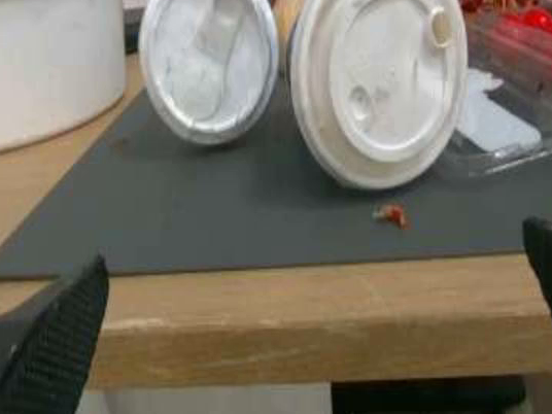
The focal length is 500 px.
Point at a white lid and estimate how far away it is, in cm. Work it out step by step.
Position in the image: (379, 43)
Opposite edges: (289, 64), (467, 64)
Size in pixels = 467 − 289 = 178 px
Real size ≈ 8.7 cm
Distance from the camera = focal length × real size / size in pixels = 500 × 8.7 / 178 = 24.4 cm
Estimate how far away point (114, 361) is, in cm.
20.2
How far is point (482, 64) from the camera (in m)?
0.36
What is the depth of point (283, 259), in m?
0.22
